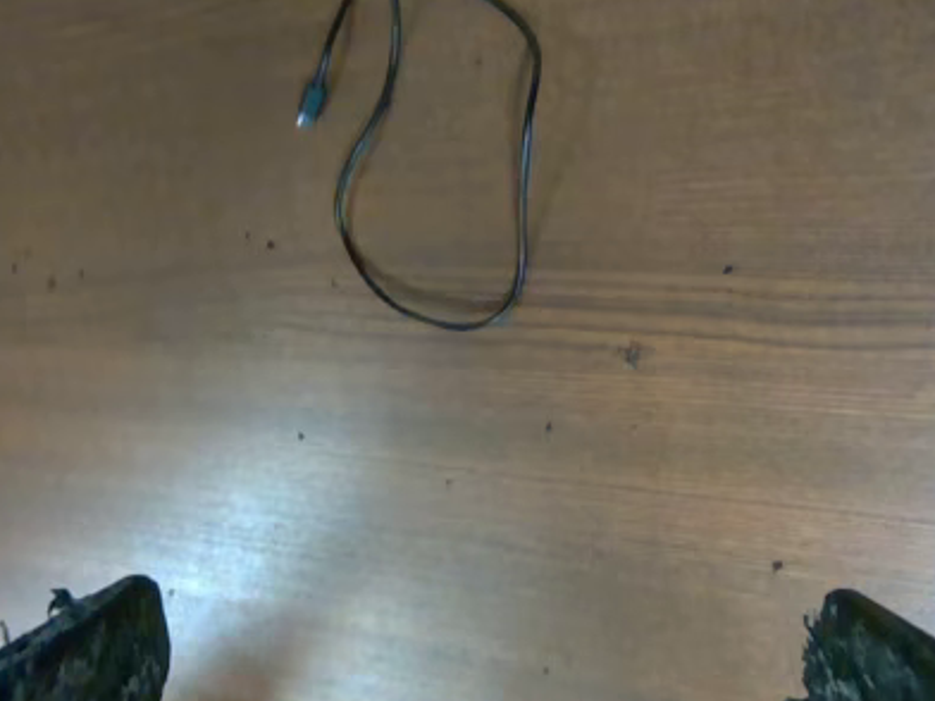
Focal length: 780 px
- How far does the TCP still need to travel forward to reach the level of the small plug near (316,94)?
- I'd say 0.34 metres.
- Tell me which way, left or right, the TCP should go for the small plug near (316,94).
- It's left for the small plug near (316,94).
